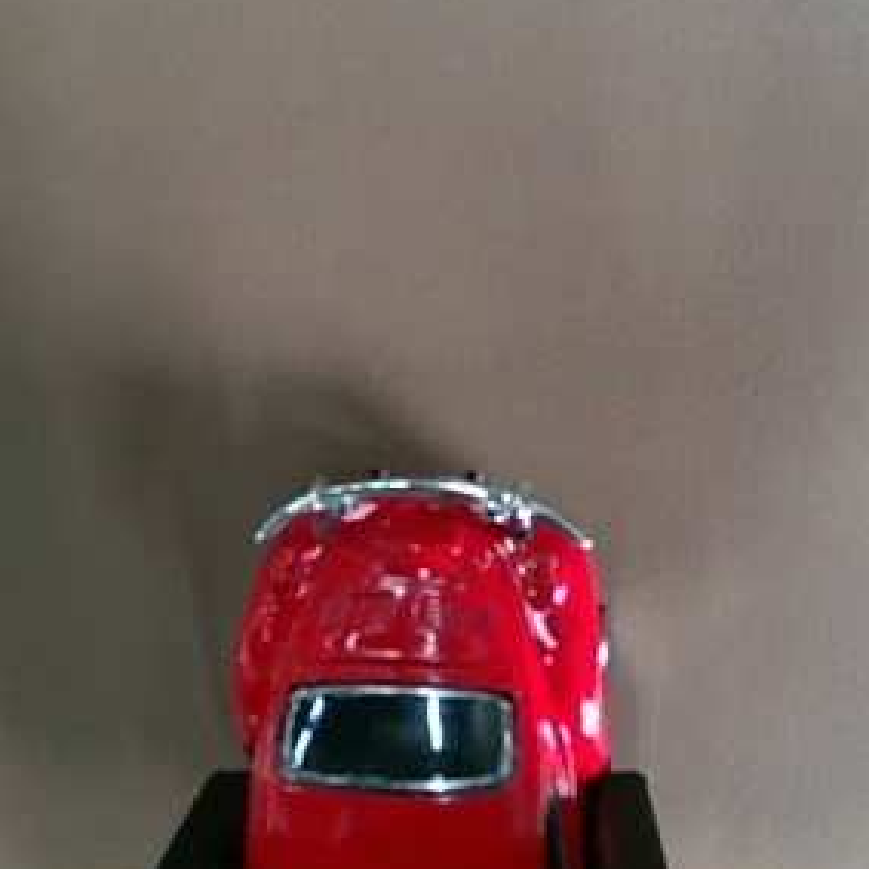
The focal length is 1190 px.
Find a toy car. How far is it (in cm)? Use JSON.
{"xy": [422, 726], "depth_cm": 12.6}
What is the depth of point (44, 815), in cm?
17.5
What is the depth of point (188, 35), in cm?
14.4
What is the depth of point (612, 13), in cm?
13.5
